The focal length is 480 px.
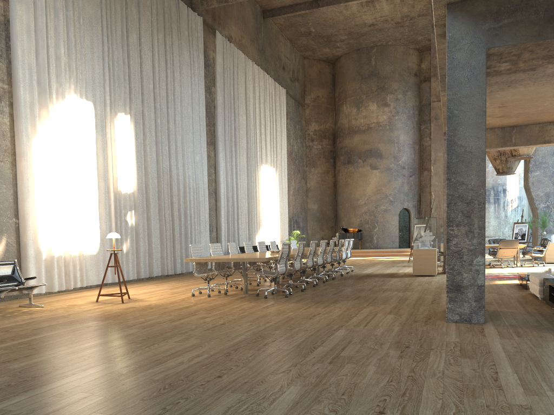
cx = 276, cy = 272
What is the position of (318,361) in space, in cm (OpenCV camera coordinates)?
(37, 80, 425)

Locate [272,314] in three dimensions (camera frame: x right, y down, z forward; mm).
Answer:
(-59, 623, 6878)

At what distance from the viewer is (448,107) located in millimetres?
5759

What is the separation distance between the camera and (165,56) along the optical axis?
46.7 feet

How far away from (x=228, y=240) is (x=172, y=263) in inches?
159

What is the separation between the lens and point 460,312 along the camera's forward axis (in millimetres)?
5884

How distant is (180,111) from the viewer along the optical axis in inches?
591

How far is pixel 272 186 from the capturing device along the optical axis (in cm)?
2270

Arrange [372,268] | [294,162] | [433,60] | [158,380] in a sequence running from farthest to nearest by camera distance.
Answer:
[294,162] → [433,60] → [372,268] → [158,380]

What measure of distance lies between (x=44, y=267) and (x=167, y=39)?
8212mm

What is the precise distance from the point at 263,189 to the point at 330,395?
18.7 m

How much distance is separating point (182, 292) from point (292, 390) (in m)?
6.97

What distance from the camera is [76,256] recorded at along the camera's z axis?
426 inches

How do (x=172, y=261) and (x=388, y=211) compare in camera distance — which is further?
(x=388, y=211)

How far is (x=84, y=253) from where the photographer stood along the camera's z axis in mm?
11132

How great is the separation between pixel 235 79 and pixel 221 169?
12.8 feet

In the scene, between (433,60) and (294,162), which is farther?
(294,162)

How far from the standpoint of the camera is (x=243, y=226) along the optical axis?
19.5 m

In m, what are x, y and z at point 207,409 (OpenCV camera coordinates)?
(-0.45, 0.90, 3.10)

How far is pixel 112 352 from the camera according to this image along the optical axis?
189 inches

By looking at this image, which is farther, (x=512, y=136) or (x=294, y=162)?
(x=294, y=162)

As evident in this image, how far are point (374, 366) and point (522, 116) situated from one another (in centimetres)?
993

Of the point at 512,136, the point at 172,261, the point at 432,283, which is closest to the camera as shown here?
the point at 432,283
